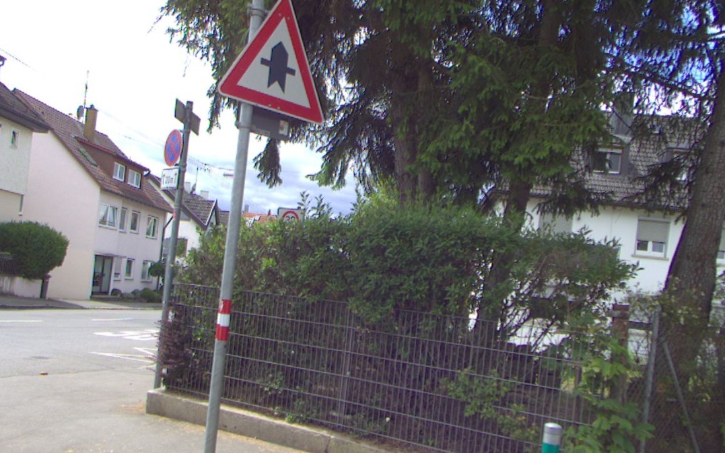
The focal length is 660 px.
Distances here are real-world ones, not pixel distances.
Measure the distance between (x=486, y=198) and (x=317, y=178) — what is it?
19.2ft

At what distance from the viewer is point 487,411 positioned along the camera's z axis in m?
4.85

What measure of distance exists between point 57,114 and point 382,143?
34417 mm

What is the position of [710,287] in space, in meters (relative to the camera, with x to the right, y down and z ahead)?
(3.18, 0.55, 6.28)

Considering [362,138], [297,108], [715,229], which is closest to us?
[297,108]

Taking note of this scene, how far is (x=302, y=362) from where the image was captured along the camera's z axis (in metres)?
5.87

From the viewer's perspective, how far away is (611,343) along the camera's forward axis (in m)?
4.62

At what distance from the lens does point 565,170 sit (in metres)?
5.66

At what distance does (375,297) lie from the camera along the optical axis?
5.49 meters

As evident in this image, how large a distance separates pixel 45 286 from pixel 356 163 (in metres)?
21.2

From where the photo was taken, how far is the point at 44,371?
28.9 feet

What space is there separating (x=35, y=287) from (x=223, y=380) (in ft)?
78.3

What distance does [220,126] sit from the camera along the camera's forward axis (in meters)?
8.72

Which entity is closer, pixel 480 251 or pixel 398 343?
pixel 480 251

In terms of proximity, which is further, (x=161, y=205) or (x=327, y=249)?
(x=161, y=205)

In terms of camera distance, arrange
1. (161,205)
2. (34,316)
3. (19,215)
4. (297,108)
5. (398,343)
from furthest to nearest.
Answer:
(161,205), (19,215), (34,316), (398,343), (297,108)

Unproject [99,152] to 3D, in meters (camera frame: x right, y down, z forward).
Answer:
(-14.92, -4.04, 37.38)

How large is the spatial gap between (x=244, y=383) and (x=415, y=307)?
1999 millimetres

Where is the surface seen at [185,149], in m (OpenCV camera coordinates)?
(-1.97, -0.82, 7.33)

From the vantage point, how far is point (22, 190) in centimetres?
2844

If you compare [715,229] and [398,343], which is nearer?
[398,343]

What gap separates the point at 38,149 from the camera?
34976 millimetres

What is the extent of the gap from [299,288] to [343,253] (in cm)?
56
